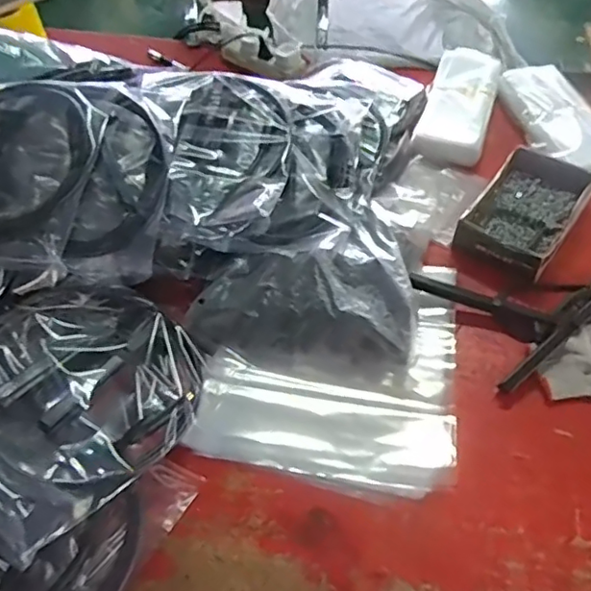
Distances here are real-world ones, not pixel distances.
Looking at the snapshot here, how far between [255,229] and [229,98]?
0.250m

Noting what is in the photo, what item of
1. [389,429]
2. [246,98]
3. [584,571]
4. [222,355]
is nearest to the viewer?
[584,571]

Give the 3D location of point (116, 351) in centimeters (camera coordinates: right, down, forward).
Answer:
(-19.8, 6.2, 66.0)

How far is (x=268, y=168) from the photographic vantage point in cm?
78.7

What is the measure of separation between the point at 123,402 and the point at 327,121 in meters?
0.468

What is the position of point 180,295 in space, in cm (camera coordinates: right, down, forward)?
(-14.3, 0.0, 73.6)

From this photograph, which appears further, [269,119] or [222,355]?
[269,119]

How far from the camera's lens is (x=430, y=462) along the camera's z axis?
60.0 centimetres

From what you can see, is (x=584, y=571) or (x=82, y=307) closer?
(x=584, y=571)

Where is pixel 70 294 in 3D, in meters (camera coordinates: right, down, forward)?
(-0.263, -0.001, 0.700)

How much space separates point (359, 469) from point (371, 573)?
9.8 cm

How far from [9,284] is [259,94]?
43.5 centimetres

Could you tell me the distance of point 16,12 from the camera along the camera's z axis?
112.9cm

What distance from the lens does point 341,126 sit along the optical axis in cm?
83.4

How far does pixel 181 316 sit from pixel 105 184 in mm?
186

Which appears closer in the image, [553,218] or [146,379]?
[146,379]

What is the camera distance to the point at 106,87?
0.782m

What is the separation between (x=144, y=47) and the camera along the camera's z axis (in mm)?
1270

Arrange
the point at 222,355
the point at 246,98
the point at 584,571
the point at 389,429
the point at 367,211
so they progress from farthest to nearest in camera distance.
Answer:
the point at 246,98 → the point at 367,211 → the point at 222,355 → the point at 389,429 → the point at 584,571

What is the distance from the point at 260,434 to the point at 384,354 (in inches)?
6.48

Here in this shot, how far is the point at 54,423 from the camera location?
1.964ft

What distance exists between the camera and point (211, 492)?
603 millimetres

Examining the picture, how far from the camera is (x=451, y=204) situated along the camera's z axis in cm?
86.1
